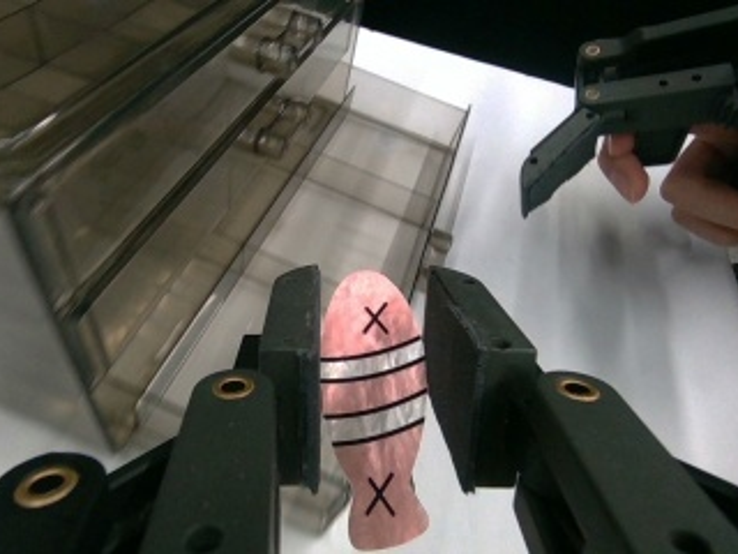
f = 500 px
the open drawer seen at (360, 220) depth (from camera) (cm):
24.4
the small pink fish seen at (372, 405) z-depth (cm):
9.1
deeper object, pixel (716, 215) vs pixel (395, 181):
pixel (395, 181)
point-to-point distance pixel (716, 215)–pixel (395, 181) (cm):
14.3
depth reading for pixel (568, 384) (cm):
7.4
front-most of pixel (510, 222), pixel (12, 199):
pixel (12, 199)
